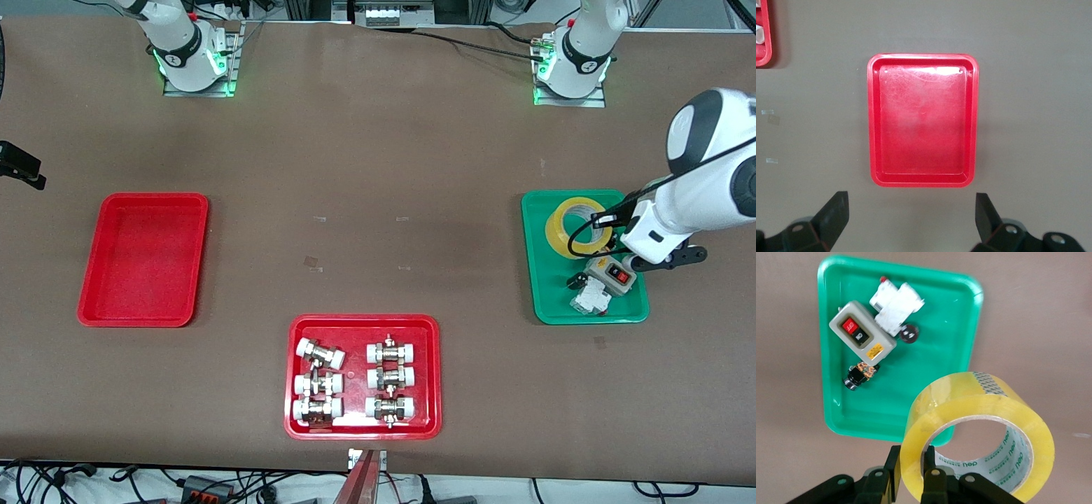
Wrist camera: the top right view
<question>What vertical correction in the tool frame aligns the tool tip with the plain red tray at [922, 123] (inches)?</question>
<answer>Nudge it 0.1 inches up.</answer>
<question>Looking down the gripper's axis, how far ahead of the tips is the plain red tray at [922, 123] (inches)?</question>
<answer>Roughly 15.6 inches ahead of the tips.</answer>
